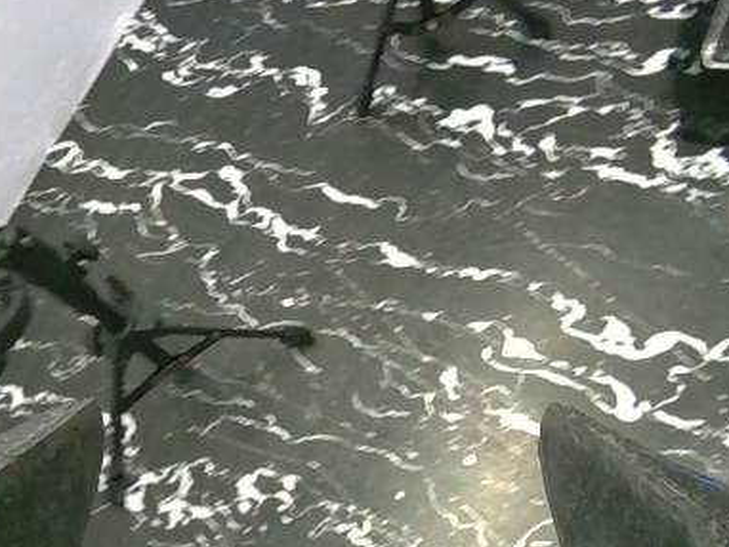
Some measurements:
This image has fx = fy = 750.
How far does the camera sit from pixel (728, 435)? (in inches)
Roughly 17.3 inches from the viewpoint.
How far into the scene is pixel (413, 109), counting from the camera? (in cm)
About 59.8 centimetres from the camera.
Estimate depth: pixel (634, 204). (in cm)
About 52.0 centimetres.
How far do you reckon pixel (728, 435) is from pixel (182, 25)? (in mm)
The distance is about 566 millimetres.
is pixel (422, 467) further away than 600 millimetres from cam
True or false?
False.
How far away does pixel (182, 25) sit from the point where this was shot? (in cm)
I'd say 70.2 centimetres.
